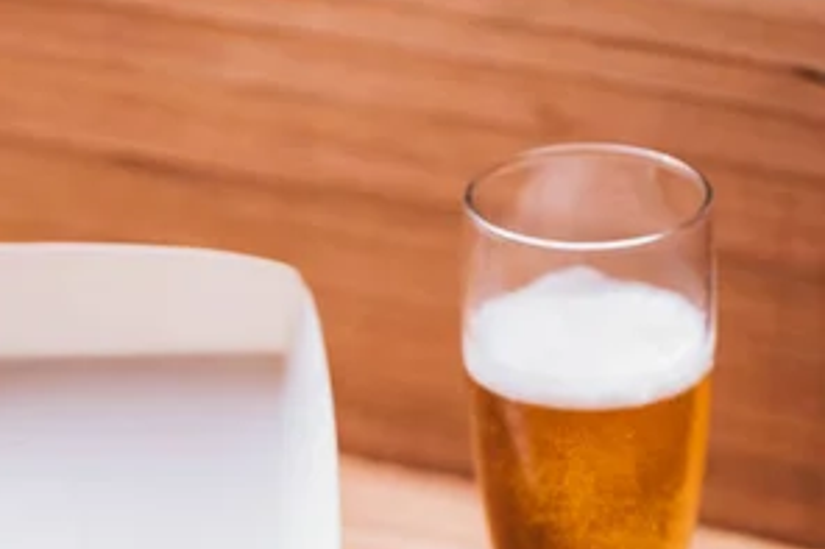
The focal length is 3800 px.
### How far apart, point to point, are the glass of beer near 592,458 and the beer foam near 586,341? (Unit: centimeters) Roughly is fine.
3

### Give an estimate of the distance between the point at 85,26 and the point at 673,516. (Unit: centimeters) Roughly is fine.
27

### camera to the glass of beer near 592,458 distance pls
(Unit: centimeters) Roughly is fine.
89

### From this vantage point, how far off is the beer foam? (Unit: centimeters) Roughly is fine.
90

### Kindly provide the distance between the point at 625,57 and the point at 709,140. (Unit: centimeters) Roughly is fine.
3

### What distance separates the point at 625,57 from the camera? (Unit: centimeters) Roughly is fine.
102

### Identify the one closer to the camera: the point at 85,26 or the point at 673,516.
point at 673,516

